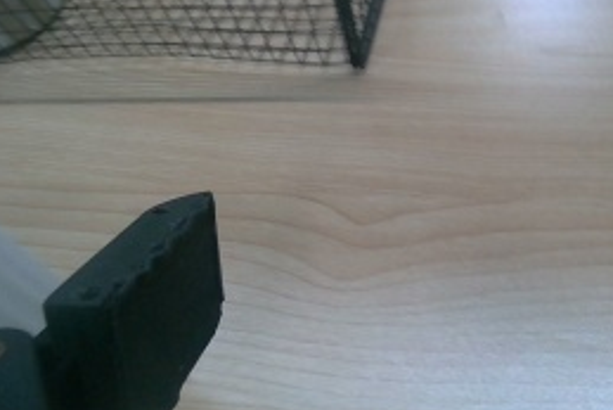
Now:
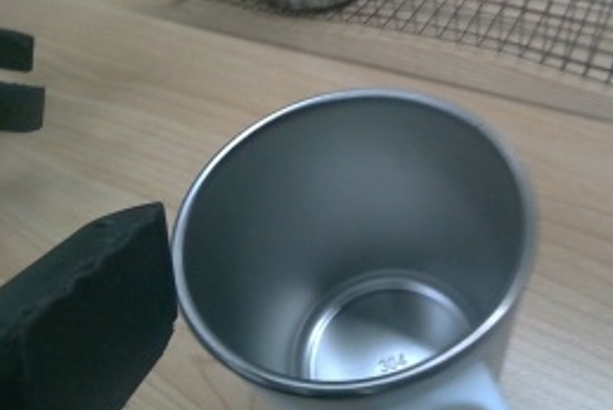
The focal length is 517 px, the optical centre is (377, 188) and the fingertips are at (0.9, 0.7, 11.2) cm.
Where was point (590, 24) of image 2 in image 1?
[251, 9]
